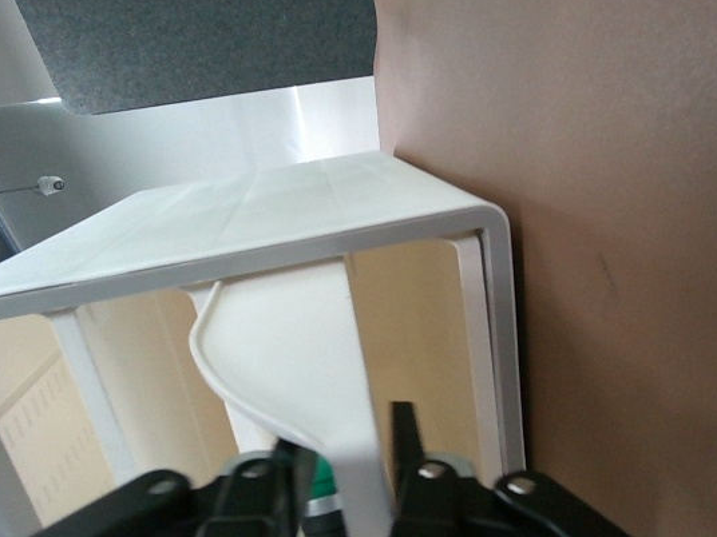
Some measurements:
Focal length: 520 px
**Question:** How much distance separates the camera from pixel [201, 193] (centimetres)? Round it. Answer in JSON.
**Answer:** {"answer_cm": 46}

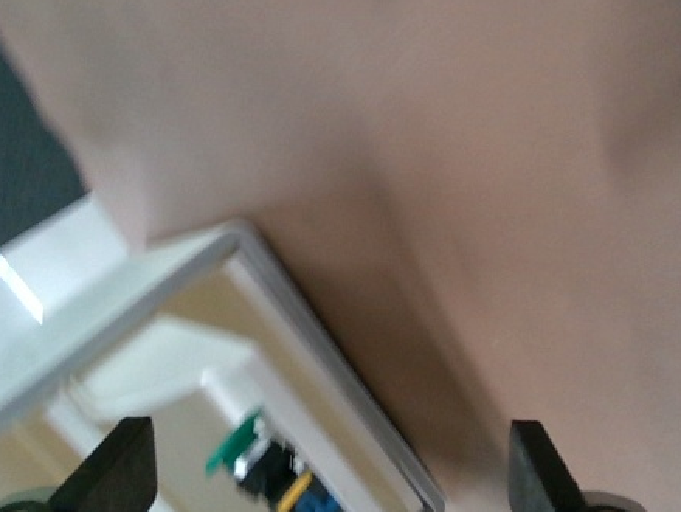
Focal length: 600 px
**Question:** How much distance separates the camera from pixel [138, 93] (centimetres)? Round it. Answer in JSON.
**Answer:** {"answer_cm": 42}

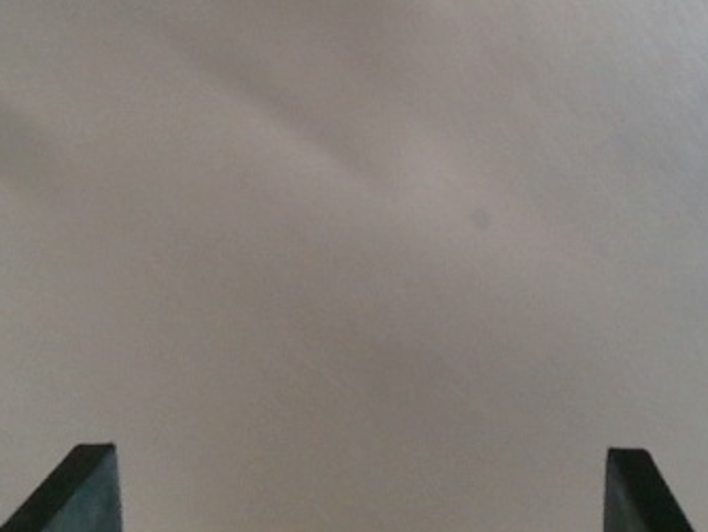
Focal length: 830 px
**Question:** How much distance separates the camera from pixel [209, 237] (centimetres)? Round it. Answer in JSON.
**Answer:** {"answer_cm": 24}

